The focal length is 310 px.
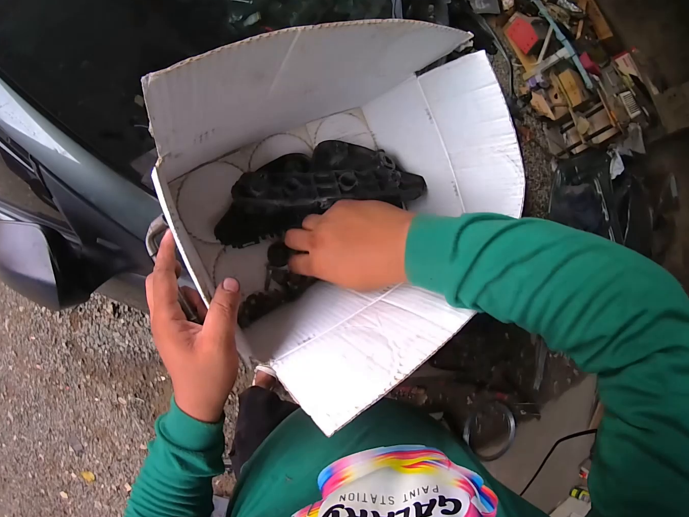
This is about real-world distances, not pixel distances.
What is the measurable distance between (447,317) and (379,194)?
19.8cm

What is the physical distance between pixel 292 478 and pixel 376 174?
38.4 cm

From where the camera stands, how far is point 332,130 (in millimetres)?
444

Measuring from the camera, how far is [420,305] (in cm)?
30.3

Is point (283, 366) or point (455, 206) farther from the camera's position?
point (455, 206)

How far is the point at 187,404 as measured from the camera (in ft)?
0.756

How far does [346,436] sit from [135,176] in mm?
386

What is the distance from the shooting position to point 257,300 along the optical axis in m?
0.398

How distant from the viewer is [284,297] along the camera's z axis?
16.24 inches

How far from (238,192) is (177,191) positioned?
8.6cm

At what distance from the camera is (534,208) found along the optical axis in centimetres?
199.0

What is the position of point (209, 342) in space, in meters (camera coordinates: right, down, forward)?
(-0.111, 0.068, 0.234)

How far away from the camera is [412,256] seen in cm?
27.2

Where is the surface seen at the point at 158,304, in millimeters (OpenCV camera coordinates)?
(-163, 39, 238)

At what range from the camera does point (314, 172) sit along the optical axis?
0.398 meters

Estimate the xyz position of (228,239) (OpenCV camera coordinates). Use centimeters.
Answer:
(-14.1, -2.4, 36.3)

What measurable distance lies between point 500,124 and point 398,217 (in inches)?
6.45

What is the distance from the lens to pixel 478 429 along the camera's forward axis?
1.559 m

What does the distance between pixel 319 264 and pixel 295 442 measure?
0.684 ft
